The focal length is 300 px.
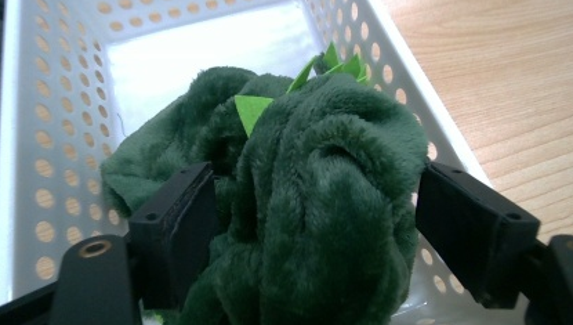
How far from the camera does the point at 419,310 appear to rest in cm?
15.7

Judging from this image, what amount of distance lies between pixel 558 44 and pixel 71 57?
336mm

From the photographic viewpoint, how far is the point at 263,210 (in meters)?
0.095

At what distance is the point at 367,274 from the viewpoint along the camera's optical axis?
7.9 cm

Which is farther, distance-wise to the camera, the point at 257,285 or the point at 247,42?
the point at 247,42

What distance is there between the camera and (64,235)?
126 millimetres

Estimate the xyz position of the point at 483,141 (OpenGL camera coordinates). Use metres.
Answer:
(0.131, 0.014, -0.197)

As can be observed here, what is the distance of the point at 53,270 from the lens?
0.116 meters

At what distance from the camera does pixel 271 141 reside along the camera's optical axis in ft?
0.319

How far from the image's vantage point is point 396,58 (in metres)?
0.135

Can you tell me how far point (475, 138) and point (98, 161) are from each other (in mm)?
234

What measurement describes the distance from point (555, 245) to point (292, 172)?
0.206 feet

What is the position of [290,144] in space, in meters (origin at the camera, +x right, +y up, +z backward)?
(0.001, 0.006, -0.093)

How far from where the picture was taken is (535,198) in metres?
0.184

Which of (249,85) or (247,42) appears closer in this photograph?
(249,85)

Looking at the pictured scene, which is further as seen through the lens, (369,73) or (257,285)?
(369,73)

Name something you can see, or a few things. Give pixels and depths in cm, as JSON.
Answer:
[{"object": "plush toy", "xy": [325, 205], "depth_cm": 8.2}, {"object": "basket wall", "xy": [55, 122], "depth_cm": 14.3}]

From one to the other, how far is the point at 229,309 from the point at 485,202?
0.258 feet
